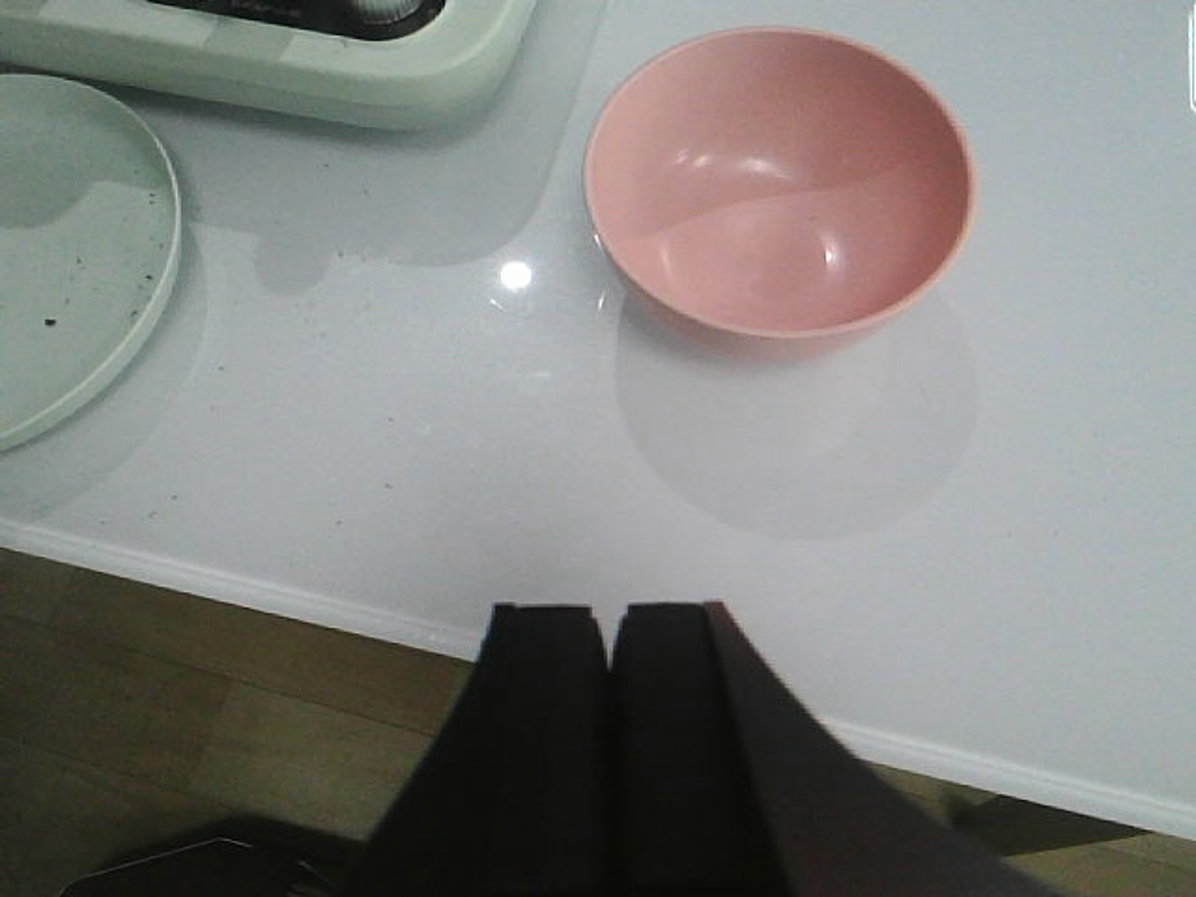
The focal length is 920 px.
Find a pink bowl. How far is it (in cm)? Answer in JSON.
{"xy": [778, 178], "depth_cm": 37.9}
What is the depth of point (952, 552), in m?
0.323
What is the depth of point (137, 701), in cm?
105.5
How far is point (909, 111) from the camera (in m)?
0.336
